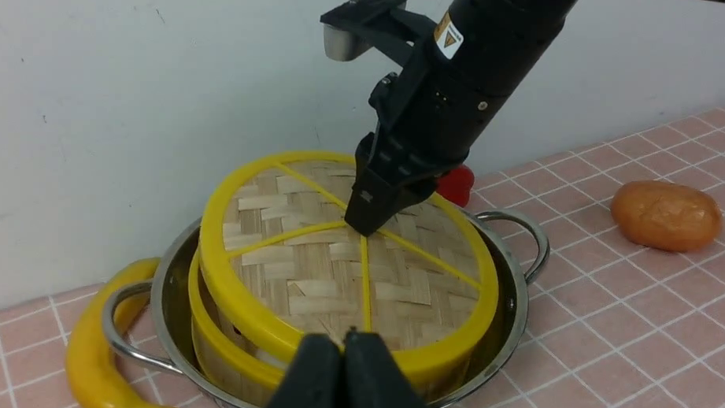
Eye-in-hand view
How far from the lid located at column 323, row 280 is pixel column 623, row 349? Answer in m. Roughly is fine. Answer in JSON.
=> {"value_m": 0.27}
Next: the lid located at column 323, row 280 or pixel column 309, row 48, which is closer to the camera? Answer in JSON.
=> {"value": "lid located at column 323, row 280"}
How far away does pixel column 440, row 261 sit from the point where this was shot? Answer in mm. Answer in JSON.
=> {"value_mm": 511}
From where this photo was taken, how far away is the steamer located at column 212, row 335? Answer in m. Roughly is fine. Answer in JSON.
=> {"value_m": 0.46}
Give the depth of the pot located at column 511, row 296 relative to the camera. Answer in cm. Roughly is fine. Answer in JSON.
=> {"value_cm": 53}
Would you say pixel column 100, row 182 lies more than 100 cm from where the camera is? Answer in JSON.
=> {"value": false}
